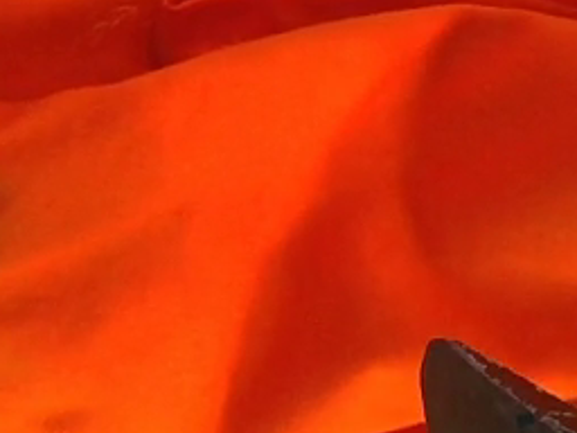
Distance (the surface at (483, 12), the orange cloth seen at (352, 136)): 1.3 inches
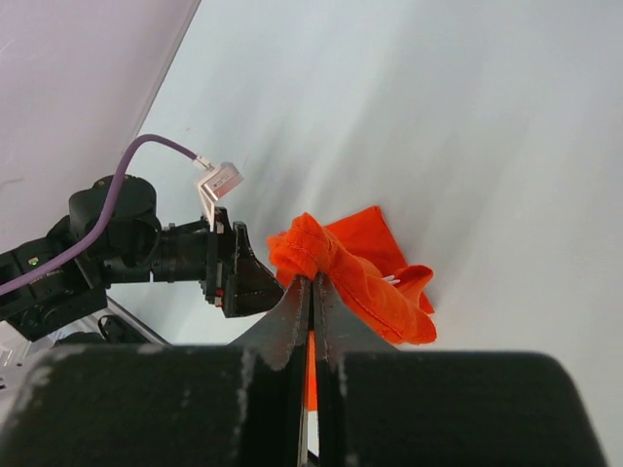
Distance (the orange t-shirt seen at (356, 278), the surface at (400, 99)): 16.6 inches
